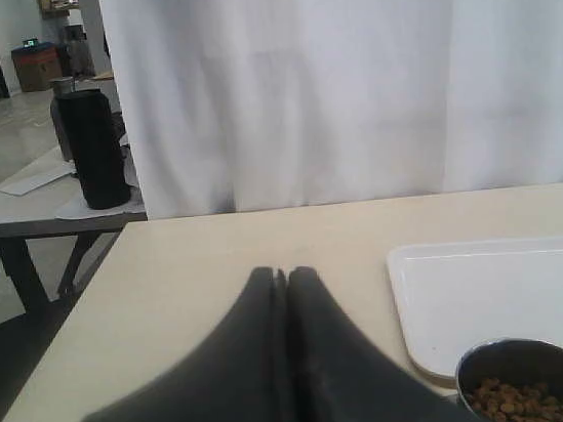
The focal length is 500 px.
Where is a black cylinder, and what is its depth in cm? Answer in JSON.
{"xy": [94, 149], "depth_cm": 84.0}
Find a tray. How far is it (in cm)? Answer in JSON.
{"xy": [507, 293], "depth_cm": 51.7}
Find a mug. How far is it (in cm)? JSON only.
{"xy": [537, 363], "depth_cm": 35.2}
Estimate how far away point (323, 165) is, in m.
0.739
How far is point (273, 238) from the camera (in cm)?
68.7
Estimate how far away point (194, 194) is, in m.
0.766
